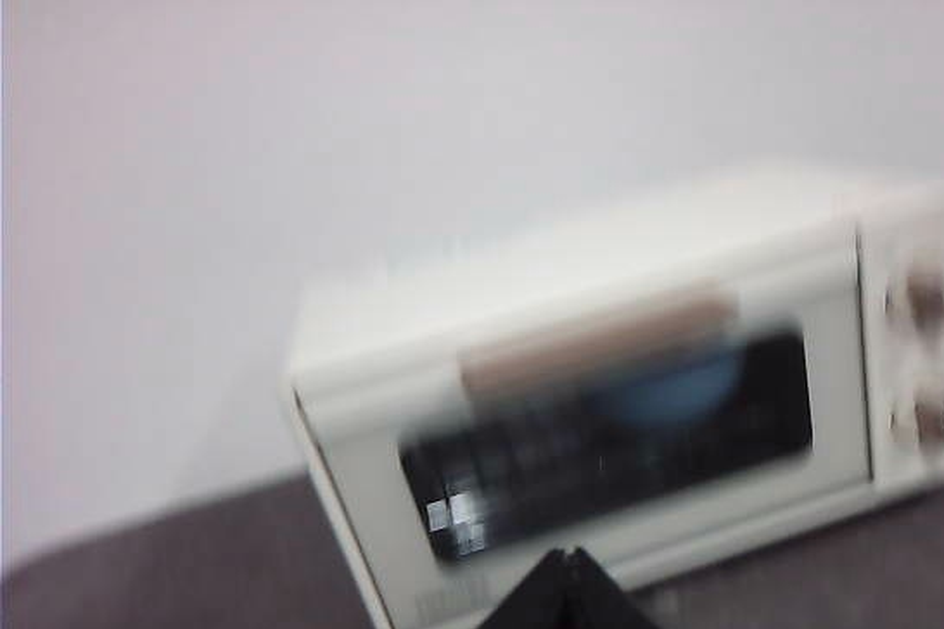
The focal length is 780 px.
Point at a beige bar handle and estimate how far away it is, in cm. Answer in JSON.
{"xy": [547, 355], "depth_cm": 38.3}
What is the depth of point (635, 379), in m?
0.42
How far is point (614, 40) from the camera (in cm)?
71.0
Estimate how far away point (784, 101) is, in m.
0.76
